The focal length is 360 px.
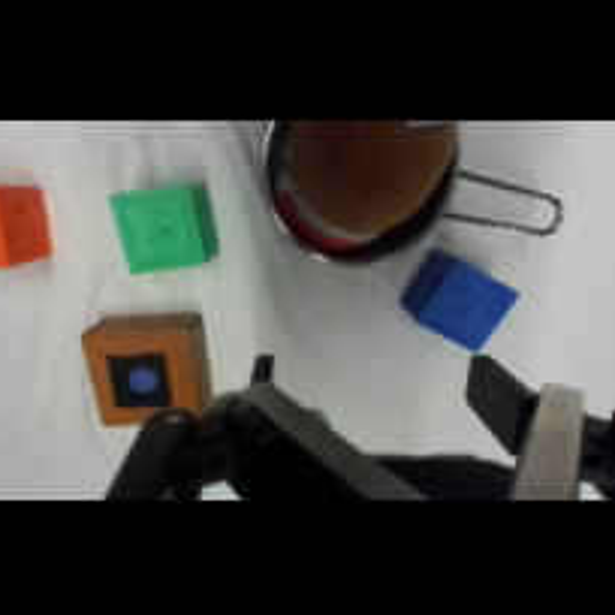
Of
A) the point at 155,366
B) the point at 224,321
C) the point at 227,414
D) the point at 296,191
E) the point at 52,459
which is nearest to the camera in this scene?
the point at 227,414

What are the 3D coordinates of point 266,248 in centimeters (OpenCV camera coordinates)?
(-3.5, -5.0, 31.0)

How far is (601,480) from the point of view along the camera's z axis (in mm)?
104

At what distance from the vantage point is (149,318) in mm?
316

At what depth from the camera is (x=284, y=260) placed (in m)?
0.314

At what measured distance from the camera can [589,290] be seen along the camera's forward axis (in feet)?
1.080

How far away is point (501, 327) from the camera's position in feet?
1.103

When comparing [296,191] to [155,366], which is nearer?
[296,191]

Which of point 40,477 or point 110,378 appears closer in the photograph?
point 110,378

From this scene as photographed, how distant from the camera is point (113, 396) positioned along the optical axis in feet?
1.003

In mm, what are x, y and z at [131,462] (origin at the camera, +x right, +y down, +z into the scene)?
(-41, 36, 83)

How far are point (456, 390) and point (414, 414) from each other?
0.047 m

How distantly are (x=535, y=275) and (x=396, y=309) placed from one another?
123 mm

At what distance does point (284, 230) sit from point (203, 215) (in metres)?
0.066

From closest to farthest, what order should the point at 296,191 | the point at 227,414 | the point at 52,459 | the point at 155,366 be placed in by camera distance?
1. the point at 227,414
2. the point at 296,191
3. the point at 155,366
4. the point at 52,459

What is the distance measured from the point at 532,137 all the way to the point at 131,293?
35.3 centimetres

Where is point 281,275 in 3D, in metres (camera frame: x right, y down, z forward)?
(-0.022, -0.027, 0.317)

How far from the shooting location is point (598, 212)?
31.0 centimetres

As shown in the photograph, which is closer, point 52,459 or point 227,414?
point 227,414

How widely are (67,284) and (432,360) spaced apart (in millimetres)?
335

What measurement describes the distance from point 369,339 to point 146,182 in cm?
23.1

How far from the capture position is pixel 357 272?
0.319 metres

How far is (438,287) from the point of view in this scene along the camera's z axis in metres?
0.274
